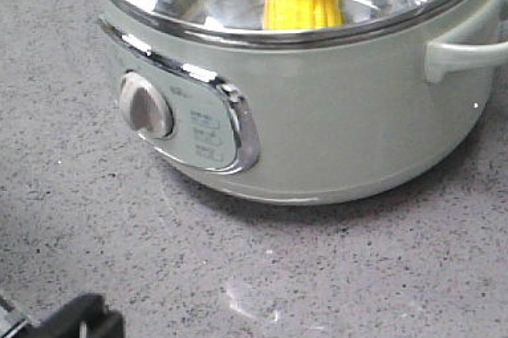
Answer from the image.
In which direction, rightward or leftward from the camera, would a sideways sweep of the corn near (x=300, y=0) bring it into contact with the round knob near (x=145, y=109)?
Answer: leftward
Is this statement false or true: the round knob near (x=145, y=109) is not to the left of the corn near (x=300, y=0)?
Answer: false
